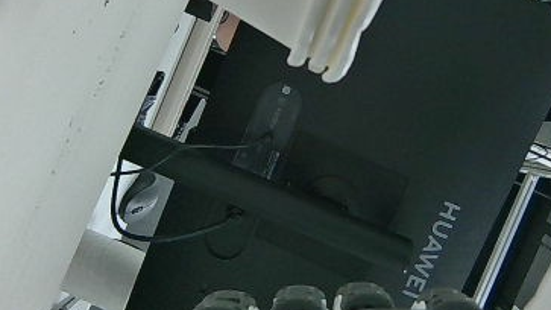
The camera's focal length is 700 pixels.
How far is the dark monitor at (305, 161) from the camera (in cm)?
71.4
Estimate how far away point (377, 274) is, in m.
0.719
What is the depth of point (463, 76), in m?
0.693
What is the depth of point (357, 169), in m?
0.711
